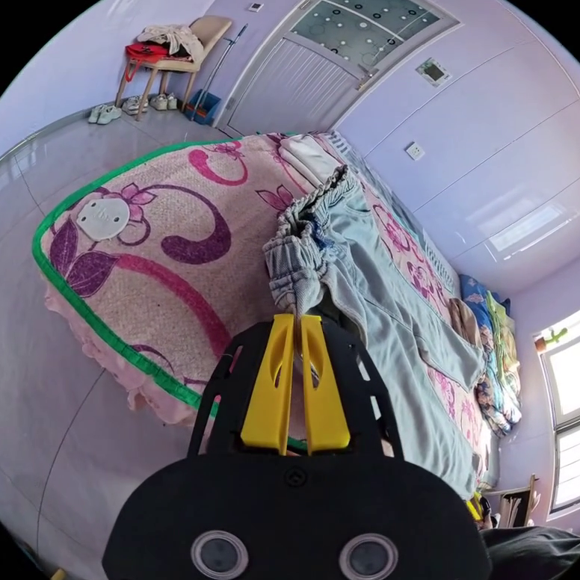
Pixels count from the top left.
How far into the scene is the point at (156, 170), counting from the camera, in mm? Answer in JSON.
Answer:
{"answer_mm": 381}
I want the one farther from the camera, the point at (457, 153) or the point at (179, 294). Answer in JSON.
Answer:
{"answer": "point at (457, 153)"}
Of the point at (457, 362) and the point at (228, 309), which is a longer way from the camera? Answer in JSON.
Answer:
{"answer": "point at (457, 362)"}
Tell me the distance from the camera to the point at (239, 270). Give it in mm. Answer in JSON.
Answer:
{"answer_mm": 405}
